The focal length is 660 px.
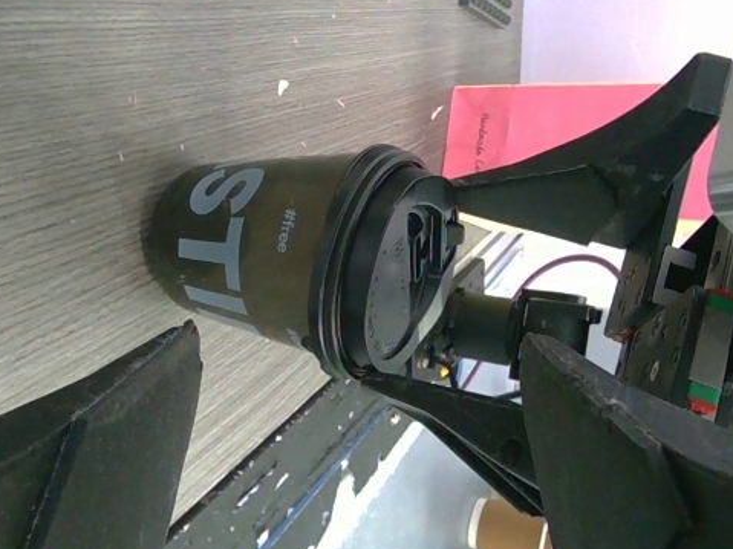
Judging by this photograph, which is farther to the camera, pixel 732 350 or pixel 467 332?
pixel 467 332

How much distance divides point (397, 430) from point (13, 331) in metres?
0.381

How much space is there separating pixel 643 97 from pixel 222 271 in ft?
1.323

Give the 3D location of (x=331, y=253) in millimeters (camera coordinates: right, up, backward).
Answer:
(-12, 7, -220)

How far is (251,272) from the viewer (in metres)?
0.240

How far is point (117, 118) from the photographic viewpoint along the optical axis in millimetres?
250

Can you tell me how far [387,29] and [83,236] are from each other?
283 millimetres

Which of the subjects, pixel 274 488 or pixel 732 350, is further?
pixel 274 488

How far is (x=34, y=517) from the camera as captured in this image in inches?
2.98

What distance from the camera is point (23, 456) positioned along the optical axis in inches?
2.93

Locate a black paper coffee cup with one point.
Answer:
(248,253)

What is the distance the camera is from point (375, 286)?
22.8 centimetres

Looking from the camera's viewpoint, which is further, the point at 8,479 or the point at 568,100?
the point at 568,100

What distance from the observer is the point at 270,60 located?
0.332 metres

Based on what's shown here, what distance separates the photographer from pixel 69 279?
0.790 ft

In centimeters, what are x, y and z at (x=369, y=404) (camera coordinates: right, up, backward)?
(0.2, -9.9, -50.6)

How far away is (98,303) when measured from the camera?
0.837 feet

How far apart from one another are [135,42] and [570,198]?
17.5 cm
